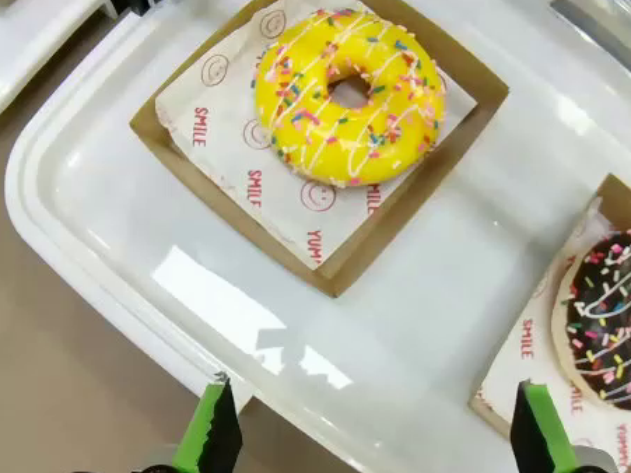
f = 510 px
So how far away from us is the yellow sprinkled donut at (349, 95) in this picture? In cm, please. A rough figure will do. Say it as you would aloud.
Twenty-five centimetres.

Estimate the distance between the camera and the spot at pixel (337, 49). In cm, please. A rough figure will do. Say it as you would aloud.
Twenty-four centimetres.

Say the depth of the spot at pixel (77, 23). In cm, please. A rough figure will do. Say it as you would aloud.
Twenty-five centimetres.

